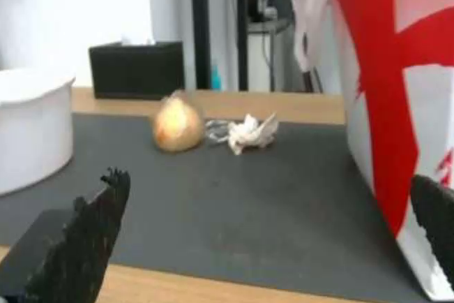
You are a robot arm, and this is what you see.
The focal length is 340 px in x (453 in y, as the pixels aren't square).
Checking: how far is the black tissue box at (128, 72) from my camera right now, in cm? Maybe 83.2 cm.
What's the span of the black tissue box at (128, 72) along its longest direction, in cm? Best guess, 22.8 cm.
